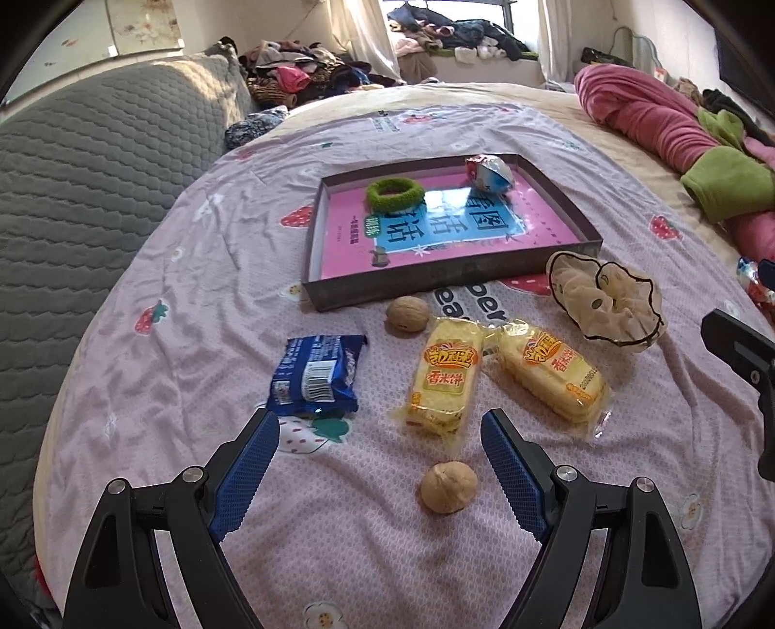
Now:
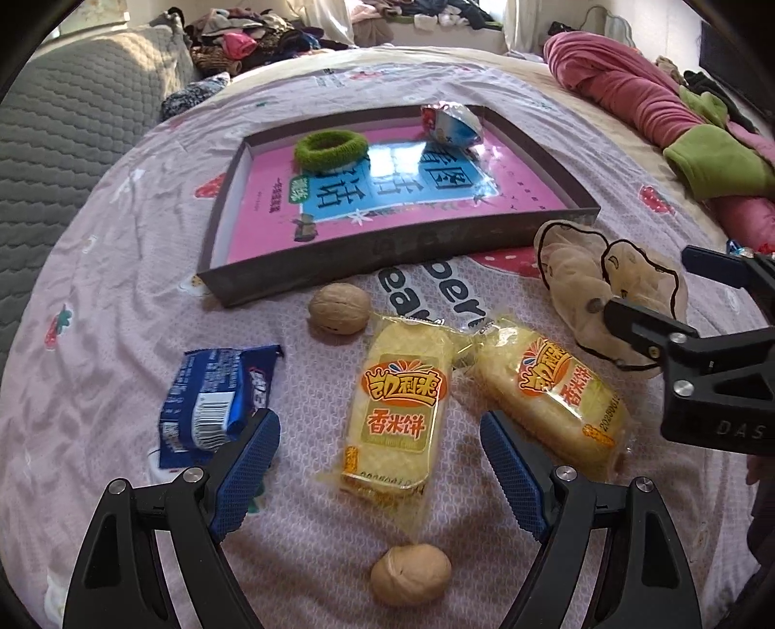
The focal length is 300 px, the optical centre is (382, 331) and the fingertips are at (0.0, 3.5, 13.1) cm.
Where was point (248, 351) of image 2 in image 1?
[345, 336]
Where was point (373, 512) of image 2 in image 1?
[426, 441]
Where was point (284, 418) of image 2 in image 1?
[367, 382]
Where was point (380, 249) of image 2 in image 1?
[436, 274]
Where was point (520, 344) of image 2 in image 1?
[527, 334]
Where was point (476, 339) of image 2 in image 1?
[498, 331]
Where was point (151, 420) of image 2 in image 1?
[259, 385]
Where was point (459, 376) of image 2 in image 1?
[488, 359]
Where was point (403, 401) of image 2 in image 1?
[450, 365]
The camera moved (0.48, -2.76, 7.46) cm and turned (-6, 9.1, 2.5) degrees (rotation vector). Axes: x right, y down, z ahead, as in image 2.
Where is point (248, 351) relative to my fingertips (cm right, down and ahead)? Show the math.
In image 1: (345, 336)
Lens distortion: too large to triangulate
Estimated depth ≈ 14.3 cm
Right of the camera ≈ -6.9 cm
Down from the camera ≈ 1.0 cm
Offset = (right, down, depth) − fingertips = (-6.9, 1.0, 14.3) − (0.0, 3.5, 13.1) = (-6.9, -2.5, 1.2) cm
Would closing now pinch that exact spot? no
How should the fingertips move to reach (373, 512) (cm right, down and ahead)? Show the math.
In image 1: (426, 441)
Lens distortion: too large to triangulate
Estimated depth ≈ 11.2 cm
Right of the camera ≈ -0.4 cm
Down from the camera ≈ 7.7 cm
Offset = (right, down, depth) − fingertips = (-0.4, 7.7, 11.2) − (0.0, 3.5, 13.1) = (-0.4, 4.2, -1.9) cm
Would closing now pinch that exact spot? no
